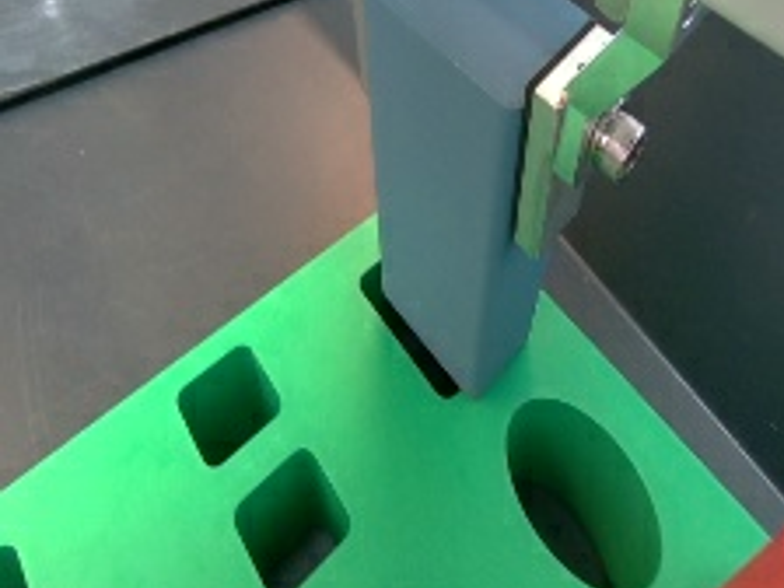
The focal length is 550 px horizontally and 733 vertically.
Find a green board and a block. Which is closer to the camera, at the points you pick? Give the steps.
Green board: pixel (292, 505), depth ≈ 19.0 cm
Block: pixel (460, 33), depth ≈ 11.8 cm
Depths: 11.8 < 19.0
Closer to the camera: block
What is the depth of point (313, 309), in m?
0.20
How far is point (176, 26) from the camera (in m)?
0.36
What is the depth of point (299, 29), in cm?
38.2
